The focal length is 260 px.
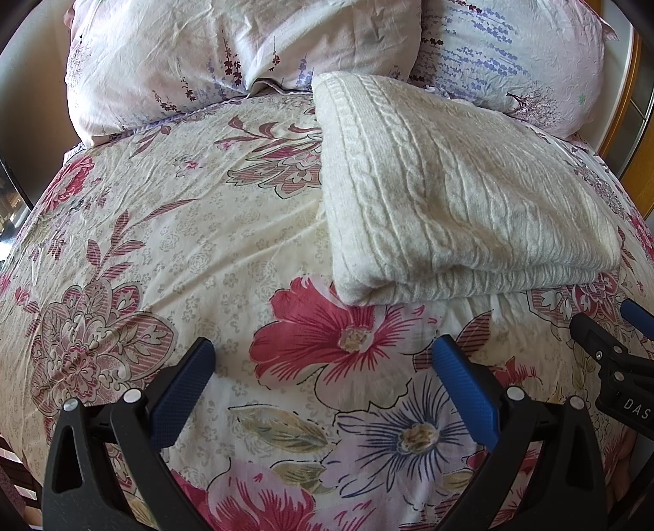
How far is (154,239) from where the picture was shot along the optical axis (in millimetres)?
139

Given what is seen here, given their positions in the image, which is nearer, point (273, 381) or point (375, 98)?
point (273, 381)

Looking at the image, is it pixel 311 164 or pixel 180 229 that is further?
pixel 311 164

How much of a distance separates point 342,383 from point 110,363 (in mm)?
120

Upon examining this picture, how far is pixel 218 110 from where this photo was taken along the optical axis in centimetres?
24.6

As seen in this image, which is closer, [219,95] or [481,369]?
[481,369]

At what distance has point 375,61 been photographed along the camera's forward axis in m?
0.22

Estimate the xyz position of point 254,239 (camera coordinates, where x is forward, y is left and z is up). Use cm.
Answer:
(13.7, 3.9, 1.4)

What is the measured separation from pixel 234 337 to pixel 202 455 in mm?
57

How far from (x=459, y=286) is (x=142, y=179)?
0.26 m

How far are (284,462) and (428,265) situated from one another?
9.5cm

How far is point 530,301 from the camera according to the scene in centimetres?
11.8

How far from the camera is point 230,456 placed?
0.260 ft

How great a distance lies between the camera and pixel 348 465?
0.257 ft

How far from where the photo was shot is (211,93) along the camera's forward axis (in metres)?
0.24

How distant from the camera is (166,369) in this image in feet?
0.26

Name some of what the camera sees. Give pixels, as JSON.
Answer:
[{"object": "cream cable-knit sweater", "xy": [453, 191]}]

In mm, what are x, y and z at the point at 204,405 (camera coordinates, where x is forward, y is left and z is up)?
(91, 53, -60)
